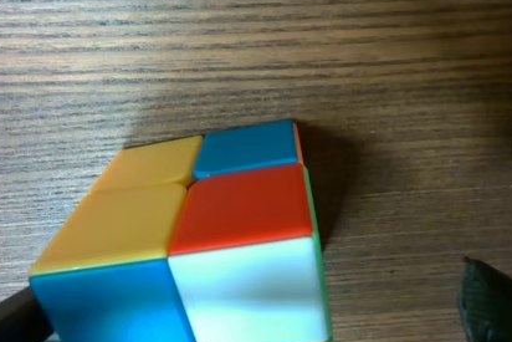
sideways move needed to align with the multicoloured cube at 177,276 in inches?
left 0.7 inches
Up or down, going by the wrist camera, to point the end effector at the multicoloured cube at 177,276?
up
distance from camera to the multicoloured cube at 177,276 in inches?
approx. 2.7 inches
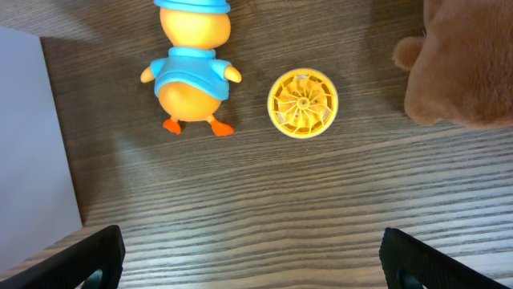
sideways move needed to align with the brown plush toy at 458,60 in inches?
right 4.5 inches
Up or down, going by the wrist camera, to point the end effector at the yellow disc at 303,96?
up
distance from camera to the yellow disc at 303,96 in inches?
approx. 7.5 inches
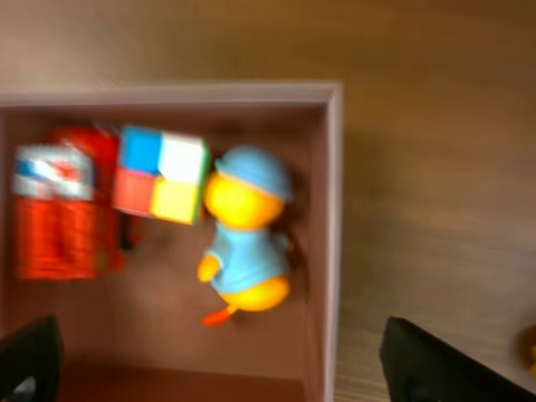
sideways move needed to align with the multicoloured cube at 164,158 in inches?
left 1.5 inches
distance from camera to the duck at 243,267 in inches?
approx. 8.9 inches
